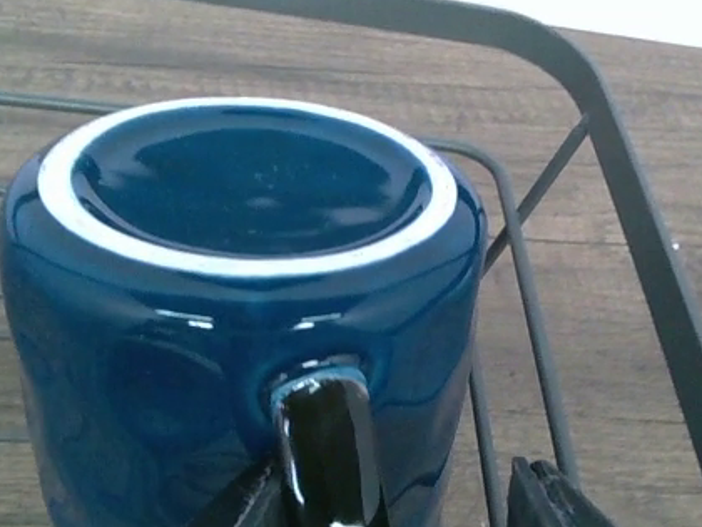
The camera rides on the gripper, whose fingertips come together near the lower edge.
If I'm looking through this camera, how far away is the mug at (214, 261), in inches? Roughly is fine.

4

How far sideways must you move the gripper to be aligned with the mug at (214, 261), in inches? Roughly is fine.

left by 1

